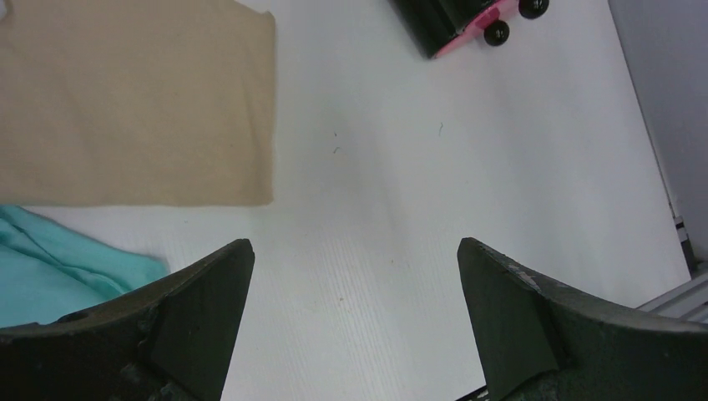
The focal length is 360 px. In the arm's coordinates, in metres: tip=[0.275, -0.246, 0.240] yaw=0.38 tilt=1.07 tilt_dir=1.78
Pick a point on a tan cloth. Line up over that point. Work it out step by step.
Tan cloth: pixel (139, 77)
Spot straight below the gripper: (288, 255)
Offset right in the picture ≈ -0.139 m
Offset up in the picture ≈ 0.154 m
Picture right, in the arm's axes = (cos(yaw), sin(yaw)) = (cos(0.38), sin(0.38)) = (0.929, 0.371)
Picture up, in the arm's axes = (-sin(yaw), cos(yaw)) = (-0.371, 0.929)
Move = offset right × picture right + offset up × picture up = -0.139 × (0.929, 0.371) + 0.154 × (-0.371, 0.929) = (-0.186, 0.091) m
Goal = tip + move = (0.275, -0.246) + (-0.186, 0.091) = (0.089, -0.155) m
Distance to move = √((-0.186)² + 0.091²) = 0.207 m
Lined up already (within 0.02 m)? 0.207 ≥ 0.02, so no
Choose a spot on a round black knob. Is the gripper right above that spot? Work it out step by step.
Round black knob: pixel (498, 29)
Spot straight below the gripper: (288, 255)
Offset right in the picture ≈ 0.235 m
Offset up in the picture ≈ 0.268 m
Picture right, in the arm's axes = (cos(yaw), sin(yaw)) = (cos(0.38), sin(0.38)) = (0.929, 0.371)
Picture up, in the arm's axes = (-sin(yaw), cos(yaw)) = (-0.371, 0.929)
Move = offset right × picture right + offset up × picture up = 0.235 × (0.929, 0.371) + 0.268 × (-0.371, 0.929) = (0.119, 0.336) m
Goal = tip + move = (0.275, -0.246) + (0.119, 0.336) = (0.394, 0.090) m
Distance to move = √(0.119² + 0.336²) = 0.356 m
Lined up (within 0.02 m)? 0.356 ≥ 0.02, so no
